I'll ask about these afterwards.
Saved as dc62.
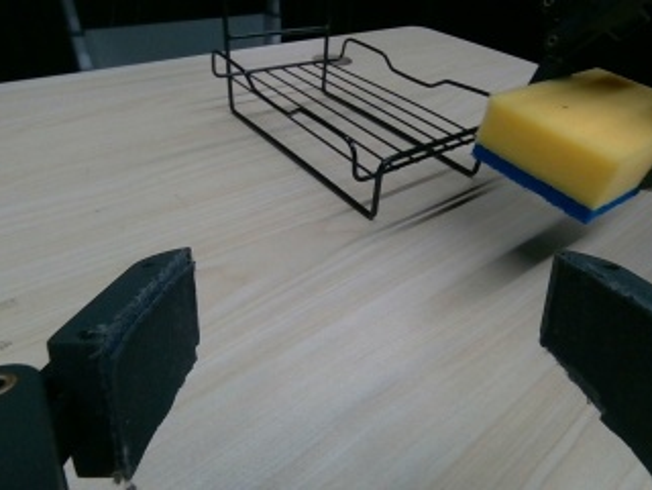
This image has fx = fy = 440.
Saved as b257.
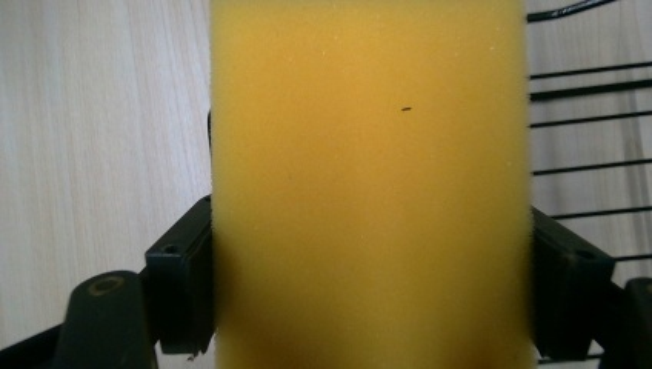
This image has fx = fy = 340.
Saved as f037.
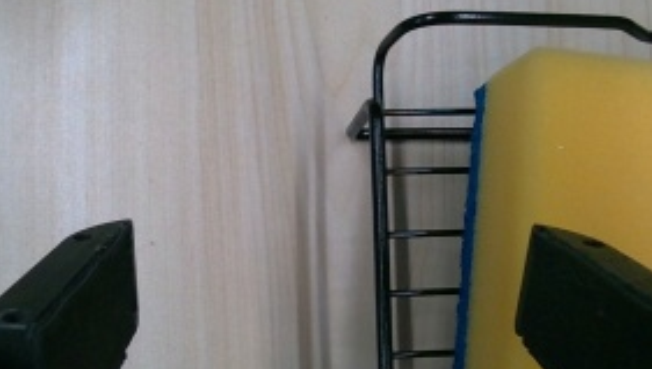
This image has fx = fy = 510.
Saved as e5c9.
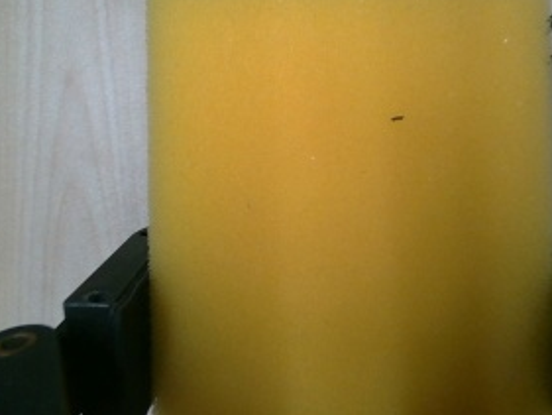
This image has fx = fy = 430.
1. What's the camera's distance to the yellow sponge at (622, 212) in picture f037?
12.2 cm
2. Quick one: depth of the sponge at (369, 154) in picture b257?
6.0 cm
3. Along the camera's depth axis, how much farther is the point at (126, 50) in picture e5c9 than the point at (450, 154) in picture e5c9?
11.3 cm
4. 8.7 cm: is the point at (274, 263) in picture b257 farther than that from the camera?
no
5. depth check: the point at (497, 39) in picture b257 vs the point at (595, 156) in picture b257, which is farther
the point at (595, 156) in picture b257
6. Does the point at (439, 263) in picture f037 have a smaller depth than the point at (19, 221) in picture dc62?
yes
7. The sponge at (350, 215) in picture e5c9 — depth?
5.9 cm
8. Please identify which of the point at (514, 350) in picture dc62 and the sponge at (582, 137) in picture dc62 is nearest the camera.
the sponge at (582, 137) in picture dc62
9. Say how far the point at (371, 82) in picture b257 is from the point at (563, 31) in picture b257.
15.6 cm
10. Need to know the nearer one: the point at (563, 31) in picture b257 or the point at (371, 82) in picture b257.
the point at (371, 82) in picture b257
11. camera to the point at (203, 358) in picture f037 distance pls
17.1 cm
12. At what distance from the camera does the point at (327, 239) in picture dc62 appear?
27.7 cm
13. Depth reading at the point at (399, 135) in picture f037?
18.7 cm
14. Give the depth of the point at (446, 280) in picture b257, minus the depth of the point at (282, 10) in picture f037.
-12.7 cm
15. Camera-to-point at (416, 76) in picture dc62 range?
51.3 cm
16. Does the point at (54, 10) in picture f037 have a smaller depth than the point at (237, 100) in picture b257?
no
